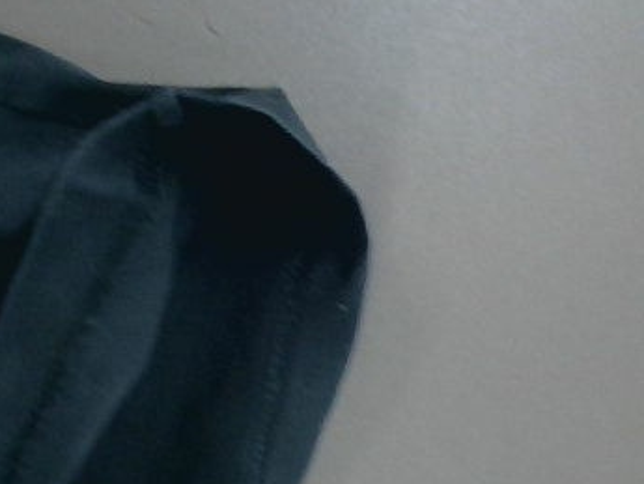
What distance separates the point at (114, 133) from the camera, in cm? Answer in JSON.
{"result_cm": 21.8}
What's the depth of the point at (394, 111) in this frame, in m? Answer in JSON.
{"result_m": 0.250}
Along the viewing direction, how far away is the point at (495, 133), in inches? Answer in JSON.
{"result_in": 10.1}
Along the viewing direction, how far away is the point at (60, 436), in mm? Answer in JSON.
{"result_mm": 211}
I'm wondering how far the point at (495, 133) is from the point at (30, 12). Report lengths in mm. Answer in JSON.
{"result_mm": 133}
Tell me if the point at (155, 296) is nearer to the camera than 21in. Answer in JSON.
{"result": true}
